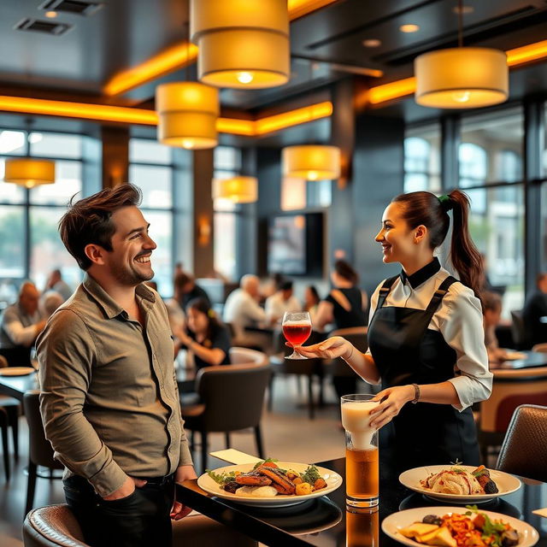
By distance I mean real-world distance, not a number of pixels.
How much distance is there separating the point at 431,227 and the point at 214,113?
425 centimetres

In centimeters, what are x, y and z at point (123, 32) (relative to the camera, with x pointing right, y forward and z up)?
(-151, 768, 243)

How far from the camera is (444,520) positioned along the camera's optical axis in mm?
1561

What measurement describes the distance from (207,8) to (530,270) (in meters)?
6.73

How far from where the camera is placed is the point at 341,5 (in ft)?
20.4

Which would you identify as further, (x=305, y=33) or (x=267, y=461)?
(x=305, y=33)

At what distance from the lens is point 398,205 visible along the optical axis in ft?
7.89

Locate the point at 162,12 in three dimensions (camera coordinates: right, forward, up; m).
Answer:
(-1.02, 7.04, 2.41)

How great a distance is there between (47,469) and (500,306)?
3.43 meters

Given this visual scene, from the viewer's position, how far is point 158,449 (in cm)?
209

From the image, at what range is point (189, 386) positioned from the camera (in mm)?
5090

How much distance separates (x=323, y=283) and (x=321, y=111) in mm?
3479

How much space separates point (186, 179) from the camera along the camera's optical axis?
1289 cm

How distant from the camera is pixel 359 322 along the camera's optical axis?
274 inches

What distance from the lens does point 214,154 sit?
43.1 feet

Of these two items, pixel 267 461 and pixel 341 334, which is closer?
pixel 267 461

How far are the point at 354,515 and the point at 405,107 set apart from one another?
8439 mm

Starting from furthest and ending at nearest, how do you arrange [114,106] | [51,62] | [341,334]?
[114,106], [51,62], [341,334]

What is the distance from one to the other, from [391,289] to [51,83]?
28.7ft

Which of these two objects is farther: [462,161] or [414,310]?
[462,161]

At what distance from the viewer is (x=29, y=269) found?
40.4 ft

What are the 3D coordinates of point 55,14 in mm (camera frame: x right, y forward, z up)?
(-2009, 7047, 2388)

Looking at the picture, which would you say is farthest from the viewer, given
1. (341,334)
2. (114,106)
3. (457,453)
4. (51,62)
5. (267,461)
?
(114,106)
